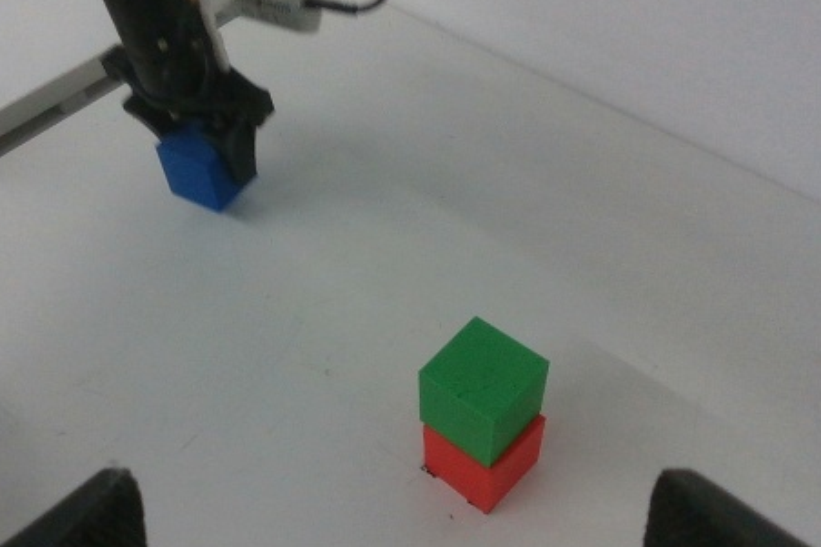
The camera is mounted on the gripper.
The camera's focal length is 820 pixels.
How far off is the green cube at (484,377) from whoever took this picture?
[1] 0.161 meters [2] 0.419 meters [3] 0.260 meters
2

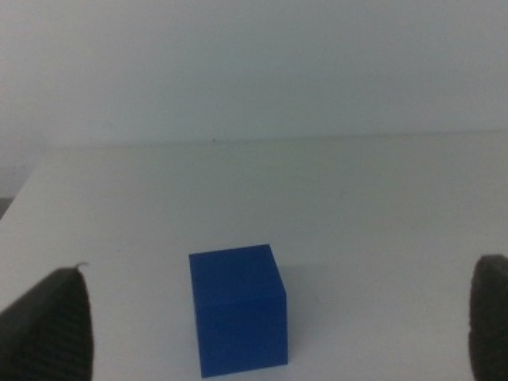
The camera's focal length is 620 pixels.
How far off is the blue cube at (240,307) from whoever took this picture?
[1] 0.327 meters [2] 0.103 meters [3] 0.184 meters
1

